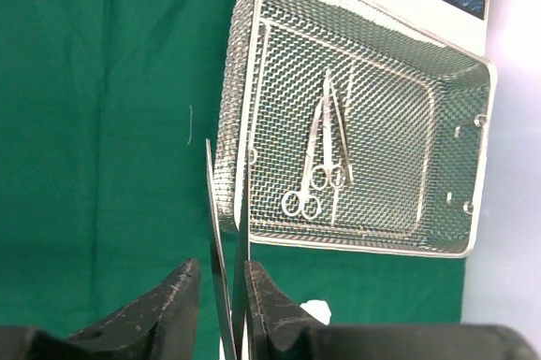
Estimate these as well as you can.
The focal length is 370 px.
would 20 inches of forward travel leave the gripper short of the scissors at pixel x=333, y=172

No.

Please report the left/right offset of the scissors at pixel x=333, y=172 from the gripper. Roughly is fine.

0.12 meters to the right.

